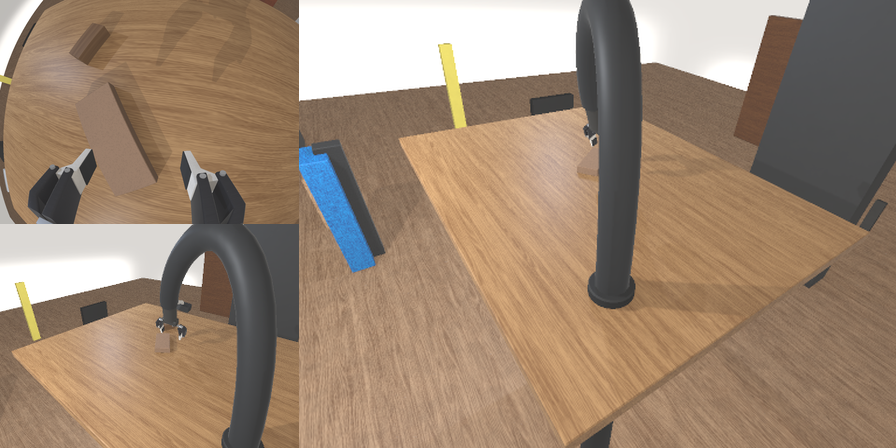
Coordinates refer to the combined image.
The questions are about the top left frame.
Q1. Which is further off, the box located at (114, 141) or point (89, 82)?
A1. Point (89, 82)

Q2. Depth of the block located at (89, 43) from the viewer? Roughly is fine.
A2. Roughly 18 cm

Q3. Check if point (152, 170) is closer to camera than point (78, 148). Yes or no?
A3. Yes

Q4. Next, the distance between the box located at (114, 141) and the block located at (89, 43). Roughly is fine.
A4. Roughly 16 cm

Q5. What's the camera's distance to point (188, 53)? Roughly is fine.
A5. Roughly 18 cm

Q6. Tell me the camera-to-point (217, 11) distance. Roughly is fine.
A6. Roughly 18 cm

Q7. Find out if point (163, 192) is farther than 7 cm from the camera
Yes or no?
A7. Yes

